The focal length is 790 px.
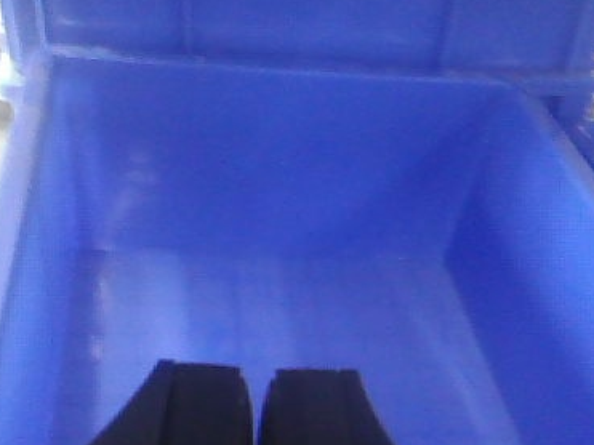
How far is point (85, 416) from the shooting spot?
1.622 ft

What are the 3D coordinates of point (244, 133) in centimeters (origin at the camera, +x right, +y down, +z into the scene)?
(-3.9, -6.5, 57.5)

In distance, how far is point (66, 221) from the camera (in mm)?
542

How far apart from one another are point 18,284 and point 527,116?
1.170 ft

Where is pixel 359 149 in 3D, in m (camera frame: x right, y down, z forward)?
(0.046, -0.054, 0.596)

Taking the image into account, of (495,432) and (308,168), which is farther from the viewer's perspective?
(308,168)

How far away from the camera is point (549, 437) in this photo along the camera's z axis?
0.50m

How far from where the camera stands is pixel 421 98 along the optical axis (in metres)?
0.58

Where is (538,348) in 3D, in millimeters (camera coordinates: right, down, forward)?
(154, 81, 520)

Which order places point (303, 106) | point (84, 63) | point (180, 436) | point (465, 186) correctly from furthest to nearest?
point (465, 186)
point (303, 106)
point (84, 63)
point (180, 436)

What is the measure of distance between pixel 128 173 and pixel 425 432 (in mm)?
278

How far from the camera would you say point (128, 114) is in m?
0.55

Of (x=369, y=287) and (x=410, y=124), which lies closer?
(x=410, y=124)

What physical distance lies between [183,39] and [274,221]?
159mm

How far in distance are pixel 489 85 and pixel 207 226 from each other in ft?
0.76

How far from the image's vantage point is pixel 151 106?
0.55 metres

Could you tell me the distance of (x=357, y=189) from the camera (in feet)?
2.03

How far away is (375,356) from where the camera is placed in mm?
576

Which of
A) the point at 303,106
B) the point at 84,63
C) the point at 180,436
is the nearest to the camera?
the point at 180,436

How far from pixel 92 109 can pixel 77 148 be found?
3.4 cm

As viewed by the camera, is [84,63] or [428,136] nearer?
[84,63]

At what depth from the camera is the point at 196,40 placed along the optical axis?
556mm

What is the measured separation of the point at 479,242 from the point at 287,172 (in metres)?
0.15
